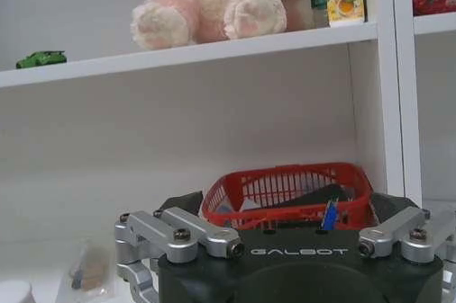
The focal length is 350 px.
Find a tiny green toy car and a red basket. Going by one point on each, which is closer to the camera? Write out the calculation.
Tiny green toy car: pixel (40, 58), depth ≈ 48.9 cm
Red basket: pixel (287, 188), depth ≈ 65.2 cm
Depths: 48.9 < 65.2
Closer to the camera: tiny green toy car
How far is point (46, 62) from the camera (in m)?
0.49
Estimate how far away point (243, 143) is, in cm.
65.7
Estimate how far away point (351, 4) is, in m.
0.41
